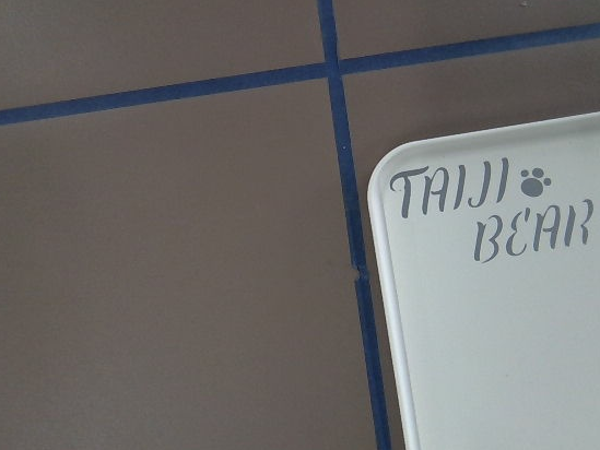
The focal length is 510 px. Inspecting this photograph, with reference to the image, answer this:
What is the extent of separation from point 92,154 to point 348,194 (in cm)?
17.3

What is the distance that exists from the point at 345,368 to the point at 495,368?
0.100 metres

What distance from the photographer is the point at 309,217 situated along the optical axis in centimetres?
34.0

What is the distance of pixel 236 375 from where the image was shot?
1.139 feet

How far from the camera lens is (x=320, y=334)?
0.345 m

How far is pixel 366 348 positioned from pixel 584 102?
0.216m

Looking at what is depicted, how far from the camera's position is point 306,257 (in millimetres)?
342

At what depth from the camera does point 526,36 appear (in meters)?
0.332

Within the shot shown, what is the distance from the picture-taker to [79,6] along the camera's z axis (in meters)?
0.330

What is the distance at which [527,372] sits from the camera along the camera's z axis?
345 mm

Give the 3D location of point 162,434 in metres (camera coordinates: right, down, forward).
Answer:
(-0.095, 0.145, 0.350)

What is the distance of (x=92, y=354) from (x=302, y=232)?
0.548ft

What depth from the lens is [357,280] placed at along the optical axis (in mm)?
343

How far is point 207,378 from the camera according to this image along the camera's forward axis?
1.140 ft

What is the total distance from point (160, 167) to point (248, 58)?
0.093 metres

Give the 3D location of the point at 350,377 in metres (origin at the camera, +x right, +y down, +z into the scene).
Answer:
(0.034, 0.103, 0.347)

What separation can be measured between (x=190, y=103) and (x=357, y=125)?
11.2cm

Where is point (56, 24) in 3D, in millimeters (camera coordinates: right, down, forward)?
(-161, -133, 331)
